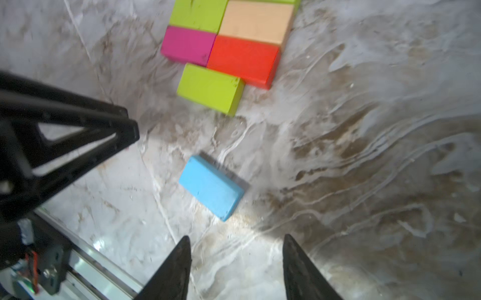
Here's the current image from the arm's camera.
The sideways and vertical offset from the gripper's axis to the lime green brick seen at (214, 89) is 2.2 centimetres left and 6.5 centimetres up.
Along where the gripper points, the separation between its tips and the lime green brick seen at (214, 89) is 9.4 centimetres.
